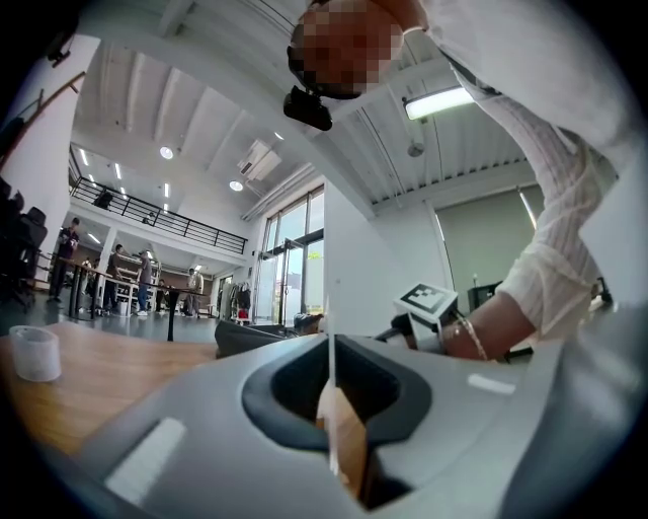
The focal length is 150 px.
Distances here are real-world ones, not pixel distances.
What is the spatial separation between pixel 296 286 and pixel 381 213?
2.69 meters

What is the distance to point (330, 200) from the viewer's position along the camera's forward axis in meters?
3.82

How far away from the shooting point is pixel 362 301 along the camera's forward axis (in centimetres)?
269.5

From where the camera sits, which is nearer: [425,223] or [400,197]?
[425,223]

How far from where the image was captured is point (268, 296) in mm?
4502

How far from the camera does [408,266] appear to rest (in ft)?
7.87

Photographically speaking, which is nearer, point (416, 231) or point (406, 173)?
point (406, 173)

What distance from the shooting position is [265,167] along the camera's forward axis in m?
4.47

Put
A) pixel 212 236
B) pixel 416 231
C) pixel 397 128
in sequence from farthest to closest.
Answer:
pixel 212 236 > pixel 416 231 > pixel 397 128

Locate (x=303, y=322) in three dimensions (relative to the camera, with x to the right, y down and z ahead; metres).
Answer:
(-0.500, 1.284, 2.942)

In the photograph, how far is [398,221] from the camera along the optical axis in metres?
2.67

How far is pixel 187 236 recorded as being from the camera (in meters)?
4.32

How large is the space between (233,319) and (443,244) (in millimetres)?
5689

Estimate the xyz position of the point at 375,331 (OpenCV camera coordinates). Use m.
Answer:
(0.806, 1.248, 2.427)

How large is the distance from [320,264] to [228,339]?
11.304ft

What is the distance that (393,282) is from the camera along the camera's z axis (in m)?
2.48

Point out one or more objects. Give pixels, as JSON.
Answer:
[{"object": "card", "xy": [329, 354]}]

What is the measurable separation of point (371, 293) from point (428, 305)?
103.48 inches
